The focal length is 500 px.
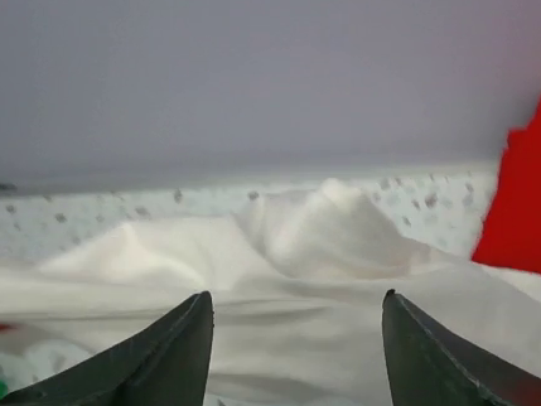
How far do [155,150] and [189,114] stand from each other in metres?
0.11

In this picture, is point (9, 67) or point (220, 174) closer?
point (9, 67)

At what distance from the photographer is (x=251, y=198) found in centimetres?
73.0

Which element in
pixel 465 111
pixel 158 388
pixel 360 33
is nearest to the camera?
pixel 158 388

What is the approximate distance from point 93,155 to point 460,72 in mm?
557

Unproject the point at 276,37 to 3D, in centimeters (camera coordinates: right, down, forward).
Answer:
(0.8, -18.4, 57.0)

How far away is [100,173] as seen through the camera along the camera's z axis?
84.2 centimetres

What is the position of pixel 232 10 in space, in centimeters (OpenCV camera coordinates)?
(-4.0, -20.5, 55.3)

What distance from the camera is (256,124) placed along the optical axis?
2.260 feet

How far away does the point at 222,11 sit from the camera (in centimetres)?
55.6

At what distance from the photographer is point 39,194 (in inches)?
34.37

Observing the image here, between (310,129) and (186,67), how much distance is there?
0.583 feet

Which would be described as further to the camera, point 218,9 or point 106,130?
point 106,130

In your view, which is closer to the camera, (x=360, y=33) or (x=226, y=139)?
(x=360, y=33)

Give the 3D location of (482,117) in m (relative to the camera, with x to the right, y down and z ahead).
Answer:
(0.264, -0.106, 0.612)

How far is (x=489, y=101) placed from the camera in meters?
0.59

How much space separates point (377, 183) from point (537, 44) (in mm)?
253

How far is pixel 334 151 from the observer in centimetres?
70.9

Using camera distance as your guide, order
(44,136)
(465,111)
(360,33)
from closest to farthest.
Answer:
1. (360,33)
2. (465,111)
3. (44,136)

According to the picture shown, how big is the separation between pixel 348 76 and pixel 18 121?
1.636 feet

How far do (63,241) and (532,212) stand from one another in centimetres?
66.7

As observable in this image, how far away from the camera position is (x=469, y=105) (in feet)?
1.97

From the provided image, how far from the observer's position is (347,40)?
0.56 m
